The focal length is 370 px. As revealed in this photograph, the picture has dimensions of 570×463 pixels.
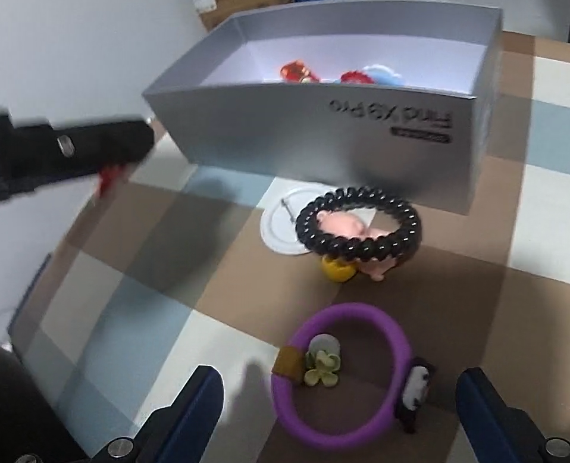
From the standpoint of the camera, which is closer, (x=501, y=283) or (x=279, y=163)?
(x=501, y=283)

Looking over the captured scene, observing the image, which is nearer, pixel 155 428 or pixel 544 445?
pixel 544 445

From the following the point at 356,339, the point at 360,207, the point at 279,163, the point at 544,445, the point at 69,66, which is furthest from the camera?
the point at 69,66

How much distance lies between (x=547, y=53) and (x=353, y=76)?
15.4 cm

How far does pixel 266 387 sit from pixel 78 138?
11.6cm

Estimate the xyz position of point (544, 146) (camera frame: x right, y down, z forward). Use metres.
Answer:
(0.132, -0.049, 0.154)

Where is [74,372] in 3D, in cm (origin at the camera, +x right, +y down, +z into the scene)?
(-12.6, 7.6, 17.7)

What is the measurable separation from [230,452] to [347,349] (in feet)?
0.206

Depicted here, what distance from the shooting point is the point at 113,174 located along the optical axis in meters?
0.138

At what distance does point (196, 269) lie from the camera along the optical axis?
185mm

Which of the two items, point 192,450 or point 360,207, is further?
point 360,207

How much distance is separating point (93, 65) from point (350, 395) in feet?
3.528

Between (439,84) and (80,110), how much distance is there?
98.6cm

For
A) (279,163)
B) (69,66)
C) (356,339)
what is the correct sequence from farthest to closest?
(69,66) > (279,163) > (356,339)

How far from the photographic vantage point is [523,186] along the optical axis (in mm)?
145

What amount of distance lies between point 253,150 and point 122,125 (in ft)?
0.266

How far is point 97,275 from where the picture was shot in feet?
0.706

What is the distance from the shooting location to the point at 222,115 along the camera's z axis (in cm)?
17.9

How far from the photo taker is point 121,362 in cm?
16.9

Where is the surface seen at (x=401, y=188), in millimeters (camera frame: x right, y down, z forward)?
(51, -20, 157)

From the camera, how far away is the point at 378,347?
0.421 feet

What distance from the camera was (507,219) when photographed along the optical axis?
0.139 metres

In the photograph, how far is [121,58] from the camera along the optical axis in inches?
36.27
